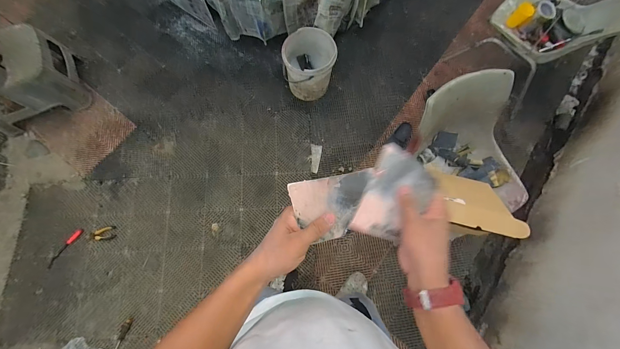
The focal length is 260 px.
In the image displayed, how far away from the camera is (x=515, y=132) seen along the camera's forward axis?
1.636 metres

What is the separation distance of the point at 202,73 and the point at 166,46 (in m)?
0.326

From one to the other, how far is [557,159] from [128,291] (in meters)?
2.601

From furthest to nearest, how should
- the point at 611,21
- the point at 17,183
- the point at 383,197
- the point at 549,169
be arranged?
1. the point at 549,169
2. the point at 17,183
3. the point at 611,21
4. the point at 383,197

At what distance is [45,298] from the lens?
4.286ft

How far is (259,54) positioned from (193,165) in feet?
2.774

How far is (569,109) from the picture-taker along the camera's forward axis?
184.2cm

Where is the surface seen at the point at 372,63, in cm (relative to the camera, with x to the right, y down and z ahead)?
(42.0, -75.0, 176.8)

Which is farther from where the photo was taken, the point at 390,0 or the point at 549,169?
the point at 390,0

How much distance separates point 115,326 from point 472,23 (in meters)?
2.786

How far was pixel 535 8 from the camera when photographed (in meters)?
1.342

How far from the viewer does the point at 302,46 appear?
153.0 cm

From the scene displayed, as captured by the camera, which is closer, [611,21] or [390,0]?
[611,21]

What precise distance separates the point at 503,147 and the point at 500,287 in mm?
857

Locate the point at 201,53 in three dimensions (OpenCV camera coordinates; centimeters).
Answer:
(-73.5, -81.9, 177.6)

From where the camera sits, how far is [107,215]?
4.701 ft

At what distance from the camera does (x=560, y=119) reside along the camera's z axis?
176.8 cm

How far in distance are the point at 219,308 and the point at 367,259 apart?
1.213m

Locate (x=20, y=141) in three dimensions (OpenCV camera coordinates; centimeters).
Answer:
(-170.6, -19.2, 154.5)

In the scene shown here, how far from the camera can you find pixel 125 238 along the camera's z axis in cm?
140.7

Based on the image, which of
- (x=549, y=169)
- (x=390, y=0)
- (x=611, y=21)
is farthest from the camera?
(x=390, y=0)

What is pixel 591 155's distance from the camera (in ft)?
4.622

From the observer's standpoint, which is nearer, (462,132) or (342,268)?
(462,132)
